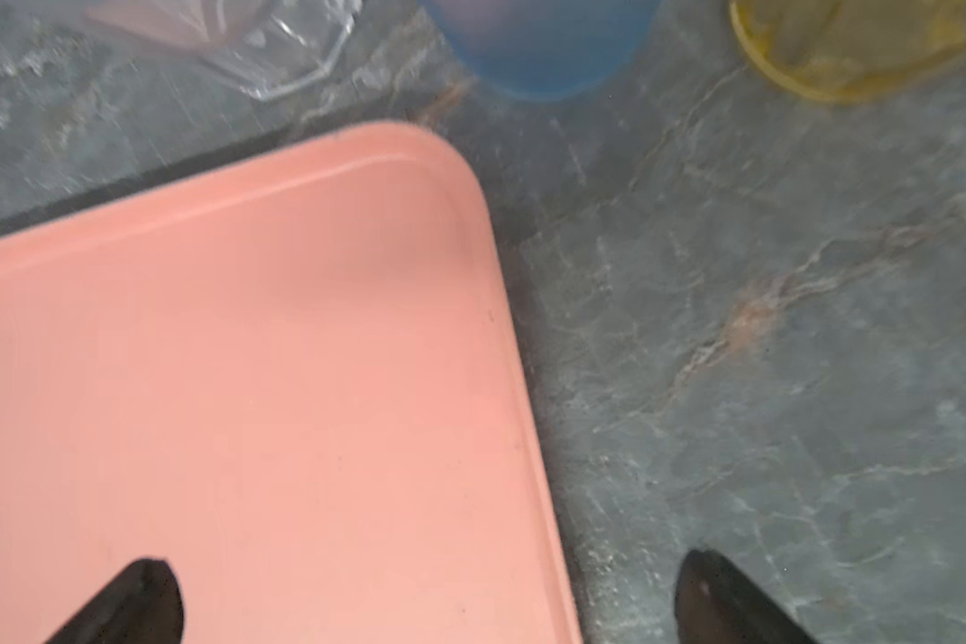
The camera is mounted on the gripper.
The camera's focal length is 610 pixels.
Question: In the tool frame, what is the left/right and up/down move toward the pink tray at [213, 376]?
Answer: 71 mm left, then 47 mm down.

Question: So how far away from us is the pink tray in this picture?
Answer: 210 mm.

